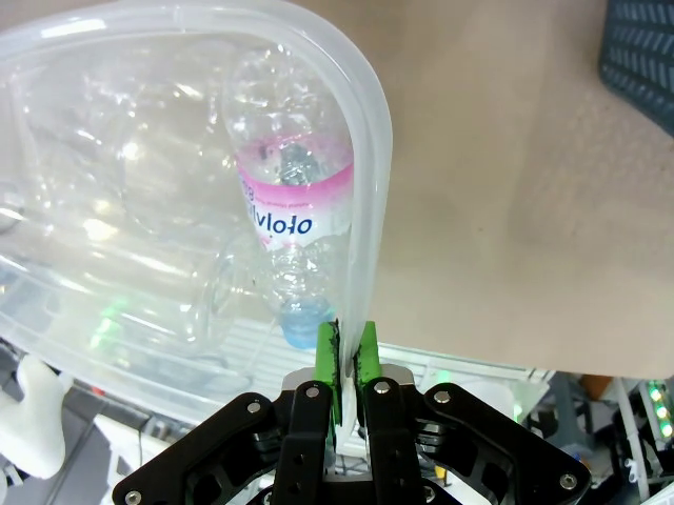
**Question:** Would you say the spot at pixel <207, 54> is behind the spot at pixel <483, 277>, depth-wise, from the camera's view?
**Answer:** no

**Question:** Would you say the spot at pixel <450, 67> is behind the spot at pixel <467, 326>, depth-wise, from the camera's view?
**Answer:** no

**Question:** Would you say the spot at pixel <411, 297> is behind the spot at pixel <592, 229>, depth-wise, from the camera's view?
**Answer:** yes

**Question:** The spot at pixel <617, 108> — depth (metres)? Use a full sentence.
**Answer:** The depth of the spot at pixel <617, 108> is 0.220 meters.

